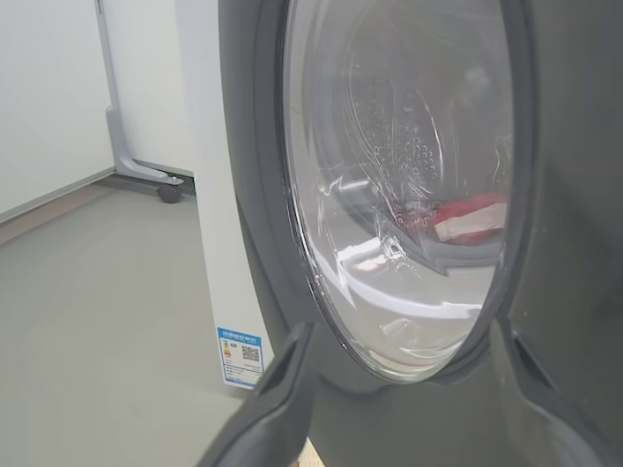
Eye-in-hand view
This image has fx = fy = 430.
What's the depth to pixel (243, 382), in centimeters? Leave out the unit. 56.4
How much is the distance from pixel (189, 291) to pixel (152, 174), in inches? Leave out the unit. 15.2
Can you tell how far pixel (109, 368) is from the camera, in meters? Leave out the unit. 0.628
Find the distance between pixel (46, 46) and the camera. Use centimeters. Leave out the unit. 88.3
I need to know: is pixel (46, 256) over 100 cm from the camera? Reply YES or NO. NO.
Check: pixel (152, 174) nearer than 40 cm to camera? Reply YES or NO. NO.
